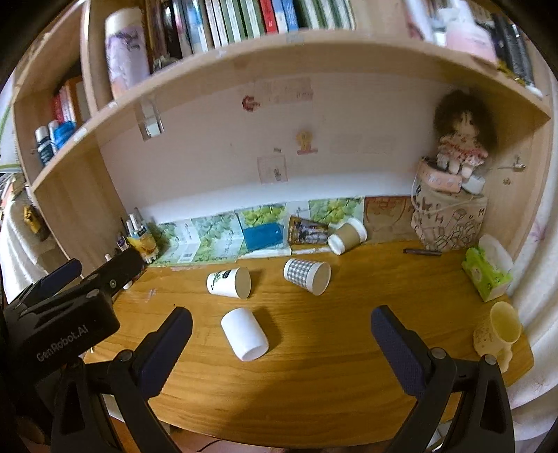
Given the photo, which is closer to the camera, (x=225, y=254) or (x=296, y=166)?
(x=296, y=166)

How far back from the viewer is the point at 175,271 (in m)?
0.589

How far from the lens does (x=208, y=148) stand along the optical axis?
487 mm

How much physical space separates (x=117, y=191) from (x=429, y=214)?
952 millimetres

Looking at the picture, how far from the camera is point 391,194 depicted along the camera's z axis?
0.532 m

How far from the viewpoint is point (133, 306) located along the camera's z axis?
497 millimetres

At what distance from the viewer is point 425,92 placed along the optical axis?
0.338m

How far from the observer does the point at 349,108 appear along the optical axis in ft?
1.326

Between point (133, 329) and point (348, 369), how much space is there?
0.515m

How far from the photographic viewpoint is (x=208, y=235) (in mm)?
663

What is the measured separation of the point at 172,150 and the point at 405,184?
644 mm

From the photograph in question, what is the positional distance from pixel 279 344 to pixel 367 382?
176 millimetres

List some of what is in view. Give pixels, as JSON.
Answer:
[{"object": "doll", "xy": [460, 139]}]

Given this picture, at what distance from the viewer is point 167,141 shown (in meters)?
0.472

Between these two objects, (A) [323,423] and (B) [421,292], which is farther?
(B) [421,292]

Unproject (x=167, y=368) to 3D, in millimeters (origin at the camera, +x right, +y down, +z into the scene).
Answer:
(-52, 56, 76)

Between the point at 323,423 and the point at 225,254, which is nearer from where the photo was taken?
the point at 323,423

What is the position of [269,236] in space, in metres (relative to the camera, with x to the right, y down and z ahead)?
(-0.037, -0.027, 0.591)
